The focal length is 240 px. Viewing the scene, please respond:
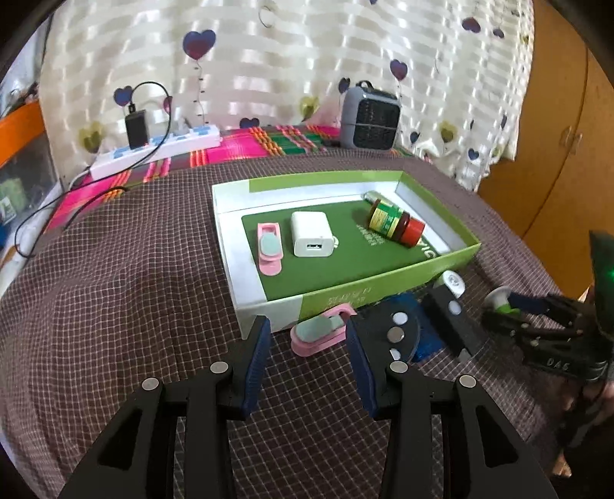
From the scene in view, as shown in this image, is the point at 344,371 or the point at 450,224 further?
the point at 450,224

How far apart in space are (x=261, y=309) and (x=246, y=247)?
8.8 centimetres

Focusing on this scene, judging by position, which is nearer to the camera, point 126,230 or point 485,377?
point 485,377

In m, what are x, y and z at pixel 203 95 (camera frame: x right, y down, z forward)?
(-0.204, -0.327, 0.351)

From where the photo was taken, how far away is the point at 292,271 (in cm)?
18.7

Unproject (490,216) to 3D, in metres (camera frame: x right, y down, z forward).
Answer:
(0.330, -0.079, 0.325)

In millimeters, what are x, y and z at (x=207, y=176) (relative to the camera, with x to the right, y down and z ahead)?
(-129, -110, 276)

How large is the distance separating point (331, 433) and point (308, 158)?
35.4 centimetres

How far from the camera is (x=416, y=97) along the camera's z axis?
49.5 cm

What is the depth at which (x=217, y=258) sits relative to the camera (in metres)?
0.188

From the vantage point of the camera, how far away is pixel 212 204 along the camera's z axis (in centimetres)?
24.1

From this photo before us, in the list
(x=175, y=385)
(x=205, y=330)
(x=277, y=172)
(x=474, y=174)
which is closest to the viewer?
(x=175, y=385)

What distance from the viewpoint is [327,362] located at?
0.141 m

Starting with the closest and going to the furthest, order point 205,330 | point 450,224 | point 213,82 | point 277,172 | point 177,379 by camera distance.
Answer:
point 177,379 → point 205,330 → point 450,224 → point 277,172 → point 213,82

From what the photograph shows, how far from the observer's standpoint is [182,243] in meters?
0.198

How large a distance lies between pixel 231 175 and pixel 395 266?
0.231 m

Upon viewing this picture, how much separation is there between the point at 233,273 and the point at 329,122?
498 mm

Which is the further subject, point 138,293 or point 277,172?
point 277,172

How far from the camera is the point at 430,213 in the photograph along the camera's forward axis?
0.255 meters

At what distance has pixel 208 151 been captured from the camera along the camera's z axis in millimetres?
348

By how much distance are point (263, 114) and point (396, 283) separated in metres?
0.467

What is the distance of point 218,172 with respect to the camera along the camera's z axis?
287mm

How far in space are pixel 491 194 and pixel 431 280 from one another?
0.934m
